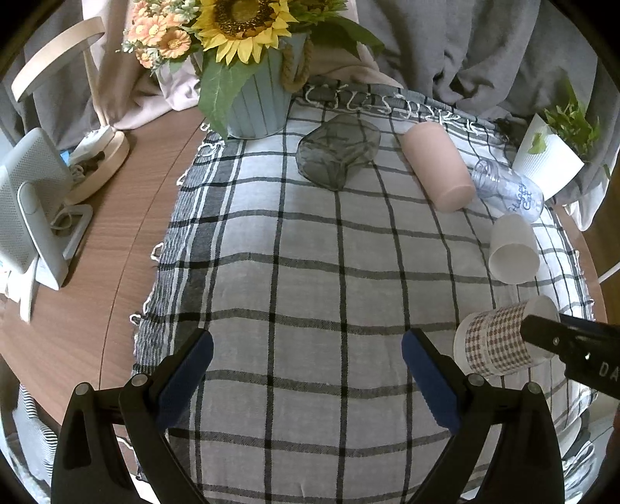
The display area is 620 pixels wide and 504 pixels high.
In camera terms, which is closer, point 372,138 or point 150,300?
point 150,300

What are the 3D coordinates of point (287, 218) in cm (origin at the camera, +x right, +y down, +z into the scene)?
(-2.0, -4.6, 24.0)

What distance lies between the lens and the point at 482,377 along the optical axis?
0.06 m

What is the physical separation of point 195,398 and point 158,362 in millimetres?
49

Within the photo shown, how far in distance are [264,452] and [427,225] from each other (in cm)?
27.8

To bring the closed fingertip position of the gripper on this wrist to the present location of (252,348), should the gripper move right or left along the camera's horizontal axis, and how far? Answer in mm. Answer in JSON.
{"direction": "left", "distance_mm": 44}

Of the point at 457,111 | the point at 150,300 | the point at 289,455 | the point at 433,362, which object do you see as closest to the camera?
the point at 433,362

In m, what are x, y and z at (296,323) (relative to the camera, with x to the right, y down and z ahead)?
(-0.009, 0.049, 0.192)

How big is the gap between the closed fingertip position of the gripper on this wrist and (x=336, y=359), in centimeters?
6.9

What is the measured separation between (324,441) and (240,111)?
36.9 cm

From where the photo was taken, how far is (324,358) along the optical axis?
180mm

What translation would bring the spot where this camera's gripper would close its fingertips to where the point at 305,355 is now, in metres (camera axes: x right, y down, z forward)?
(-0.001, 0.039, 0.050)

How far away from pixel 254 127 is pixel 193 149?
4.05 inches

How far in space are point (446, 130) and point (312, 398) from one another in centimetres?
49.4

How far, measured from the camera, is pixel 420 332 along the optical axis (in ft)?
0.32

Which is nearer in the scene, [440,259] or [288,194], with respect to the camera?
[440,259]

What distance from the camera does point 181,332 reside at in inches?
7.17

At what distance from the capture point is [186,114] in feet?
1.21

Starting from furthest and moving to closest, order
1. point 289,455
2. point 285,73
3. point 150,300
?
point 285,73, point 150,300, point 289,455

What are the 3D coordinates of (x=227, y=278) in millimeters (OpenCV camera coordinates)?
(-73, 13, 208)

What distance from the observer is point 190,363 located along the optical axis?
0.269 feet

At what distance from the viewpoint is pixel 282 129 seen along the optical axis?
0.32 meters

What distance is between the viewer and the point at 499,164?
0.23m

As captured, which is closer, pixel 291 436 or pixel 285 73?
pixel 291 436

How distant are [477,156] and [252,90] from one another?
0.41 metres

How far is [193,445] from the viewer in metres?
0.14

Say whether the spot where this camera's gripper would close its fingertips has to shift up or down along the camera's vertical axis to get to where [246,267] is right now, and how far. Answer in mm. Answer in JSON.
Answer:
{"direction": "up", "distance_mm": 31}
